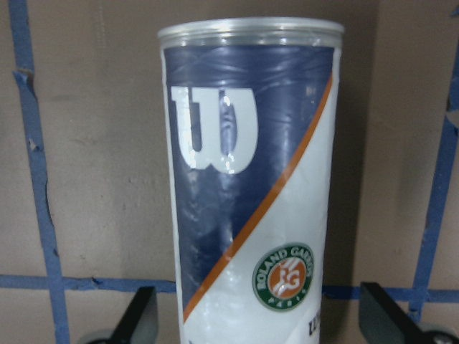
claw alignment to the can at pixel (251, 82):
left: 5 millimeters and up: 94 millimeters
depth to the can:
114 millimeters
